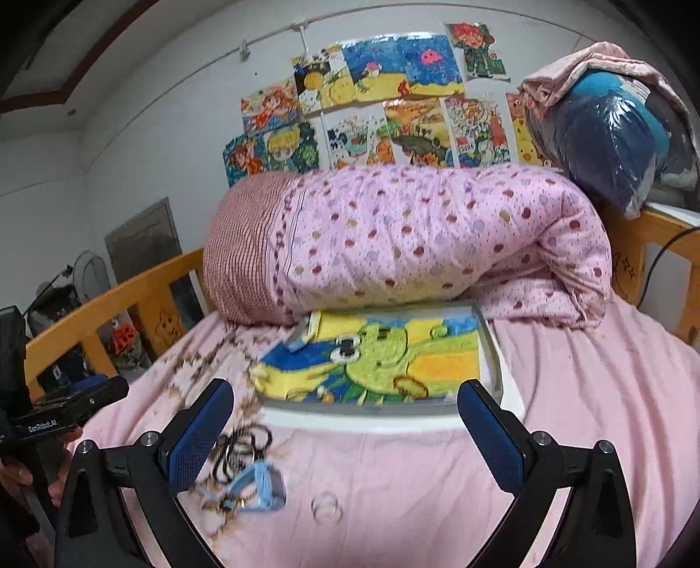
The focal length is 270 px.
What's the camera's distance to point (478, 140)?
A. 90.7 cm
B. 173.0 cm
A
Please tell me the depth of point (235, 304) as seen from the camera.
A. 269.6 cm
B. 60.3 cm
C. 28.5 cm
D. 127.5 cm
B
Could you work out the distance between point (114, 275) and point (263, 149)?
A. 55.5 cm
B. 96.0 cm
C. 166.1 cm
C
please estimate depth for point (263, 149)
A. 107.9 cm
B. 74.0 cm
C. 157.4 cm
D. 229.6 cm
A
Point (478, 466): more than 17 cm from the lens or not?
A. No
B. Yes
B
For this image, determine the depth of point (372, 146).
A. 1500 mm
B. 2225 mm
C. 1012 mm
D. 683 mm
C
